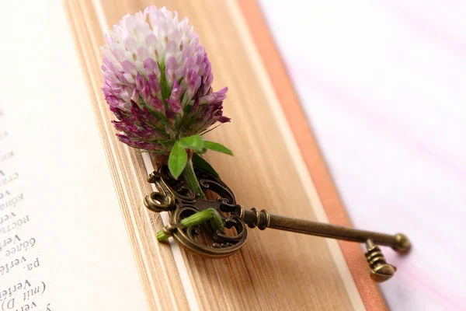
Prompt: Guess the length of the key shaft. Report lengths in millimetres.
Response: It measures roughly 40 mm.

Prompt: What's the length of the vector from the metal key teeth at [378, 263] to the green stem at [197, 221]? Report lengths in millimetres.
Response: About 55 mm apart.

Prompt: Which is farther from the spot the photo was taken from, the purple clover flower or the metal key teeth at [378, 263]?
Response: The metal key teeth is further away.

